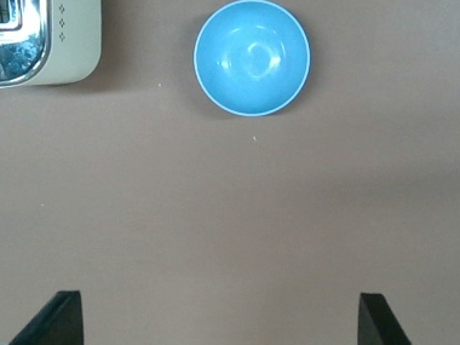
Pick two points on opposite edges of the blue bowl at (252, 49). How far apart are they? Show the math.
Physical span ~ 13.5 cm
Edges: (194, 57), (309, 57)
Apparent span = 309 - 194 = 115 px
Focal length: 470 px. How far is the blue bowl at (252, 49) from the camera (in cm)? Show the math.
Distance = focal length * physical span / apparent span = 470 * 13.5 / 115 = 55.2 cm
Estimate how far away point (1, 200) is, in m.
0.608
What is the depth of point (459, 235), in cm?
61.1
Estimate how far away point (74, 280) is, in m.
0.620
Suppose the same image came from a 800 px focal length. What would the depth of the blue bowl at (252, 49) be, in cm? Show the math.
Distance = focal length * physical span / apparent span = 800 * 13.5 / 115 = 93.9 cm
